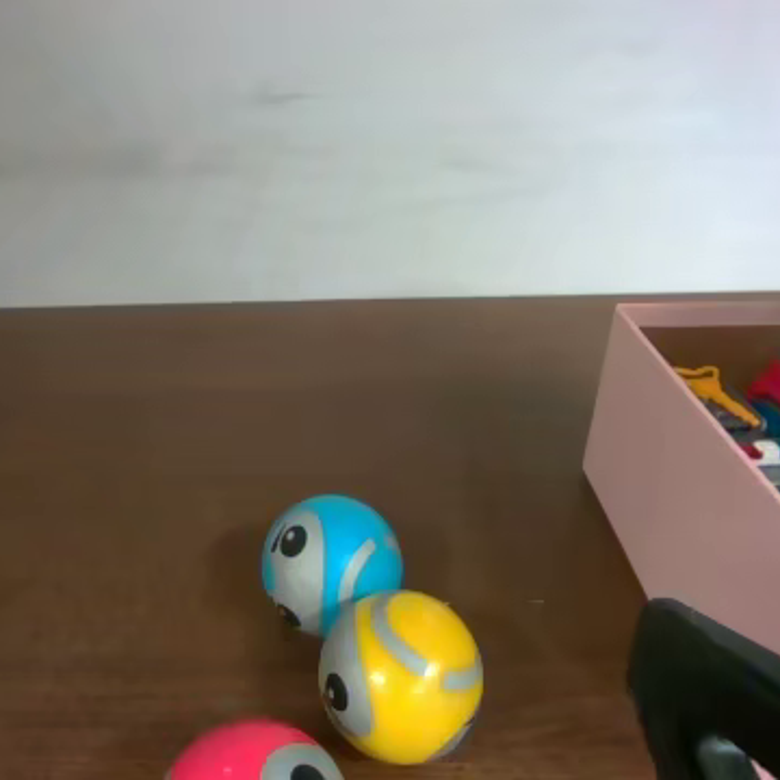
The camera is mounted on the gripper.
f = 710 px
How far to the side of the end effector does the yellow ball located at x=399, y=657 lie? Round it.
Right 3 centimetres.
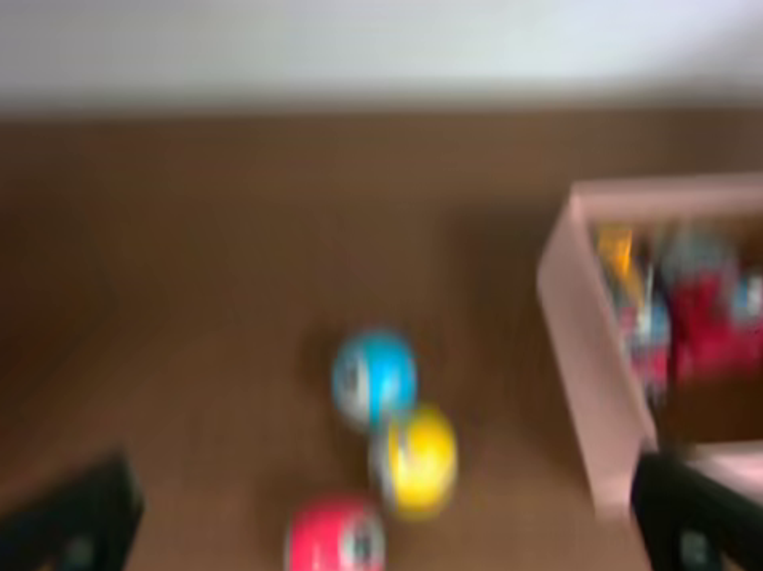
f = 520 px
How far to the side of the end effector does the blue ball located at x=376, y=367 lie? Round it.
Left 1 centimetre.
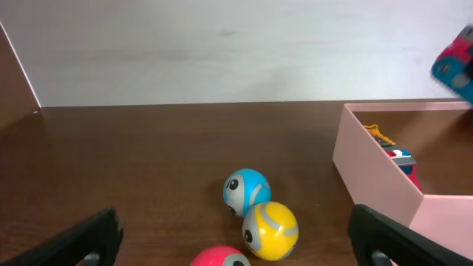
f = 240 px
How far to the side of the end effector does the yellow ball located at x=270, y=222 lie? Round it.
Right 3 centimetres.
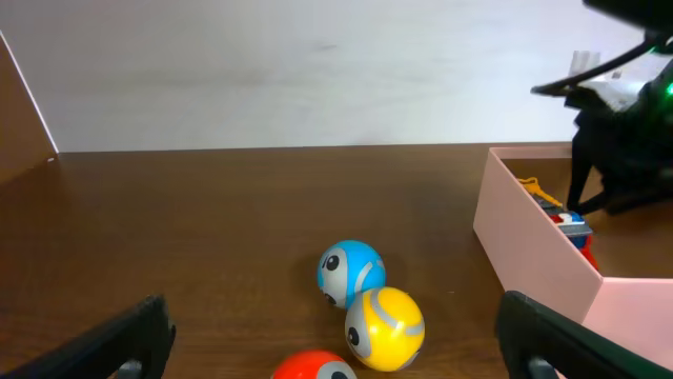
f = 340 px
How far to the side of the end effector does the blue ball located at x=351, y=270 lie? Round it.
Right 1 centimetre.
